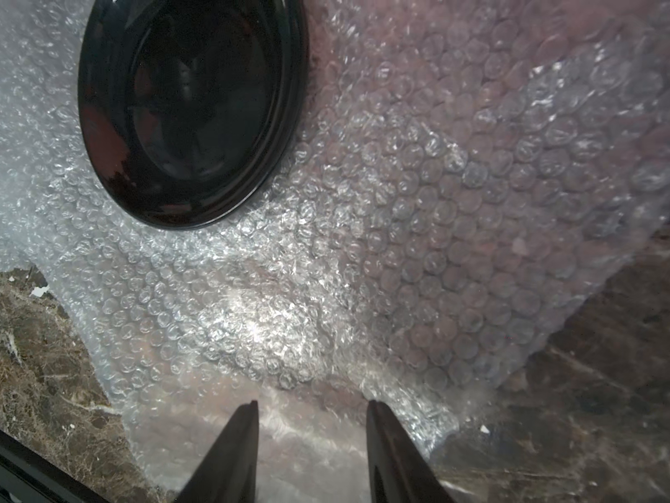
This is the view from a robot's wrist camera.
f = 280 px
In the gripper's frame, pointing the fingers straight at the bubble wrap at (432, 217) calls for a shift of 5.6 cm right and 4.5 cm up.
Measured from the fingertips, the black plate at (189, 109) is 15.7 cm away.
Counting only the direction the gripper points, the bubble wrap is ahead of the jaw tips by 6.2 cm.
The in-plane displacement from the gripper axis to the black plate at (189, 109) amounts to 6.8 cm left and 8.7 cm up.
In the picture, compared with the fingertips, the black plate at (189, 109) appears higher.
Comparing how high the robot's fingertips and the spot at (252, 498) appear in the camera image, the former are higher.
